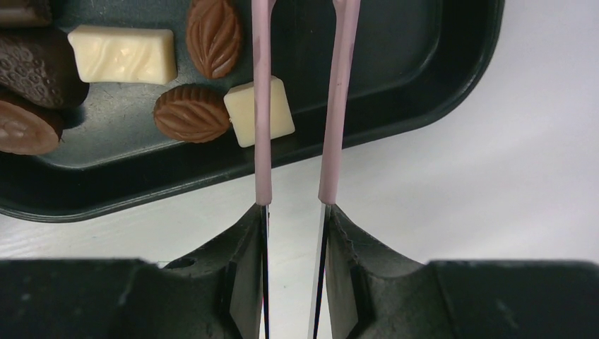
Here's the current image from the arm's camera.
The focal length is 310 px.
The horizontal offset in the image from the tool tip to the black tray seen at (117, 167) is 9 cm to the left.
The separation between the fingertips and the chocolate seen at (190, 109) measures 7 cm.
